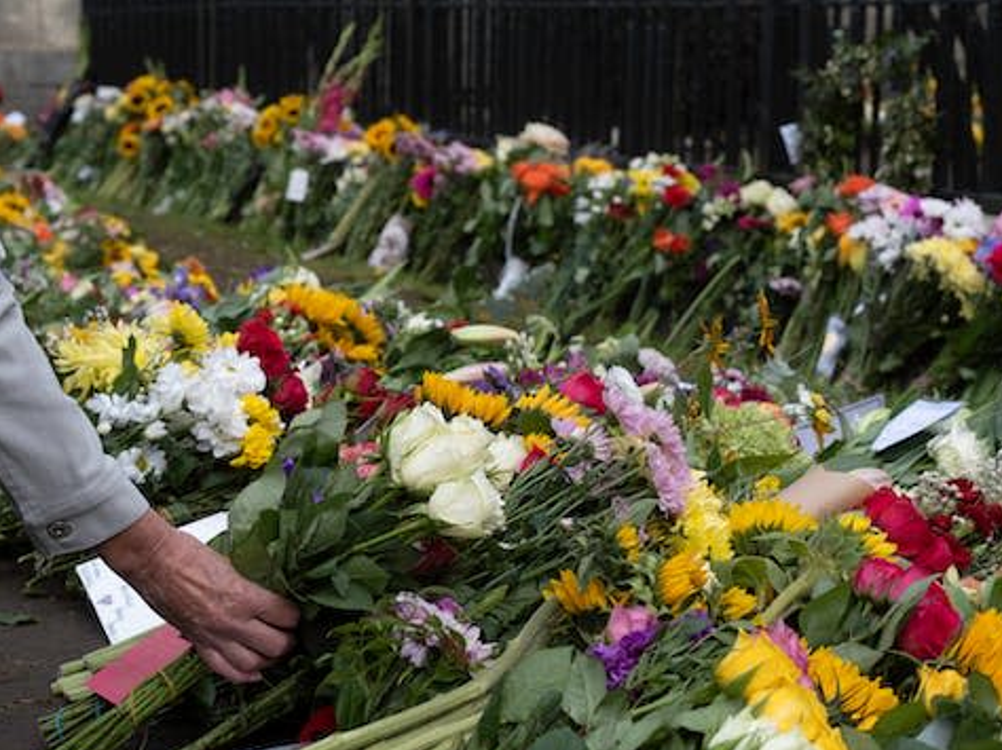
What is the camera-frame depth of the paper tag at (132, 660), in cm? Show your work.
Edges: (95, 695), (177, 634)
True size across the view ≈ 14.4 cm
Apparent size = sqrt((177 - 95)^2 + (695 - 634)^2) = 102 px
Focal length ≈ 2040 px
Distance from the camera = focal length * true size / apparent size = 2040 * 14.4 / 102 = 288.0 cm
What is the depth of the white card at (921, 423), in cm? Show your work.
Edges: (871, 443), (964, 405)
True size across the view ≈ 17.6 cm
Apparent size = sqrt((964 - 871)^2 + (443 - 405)^2) = 100 px
Distance from the camera = focal length * true size / apparent size = 2040 * 17.6 / 100 = 359.0 cm
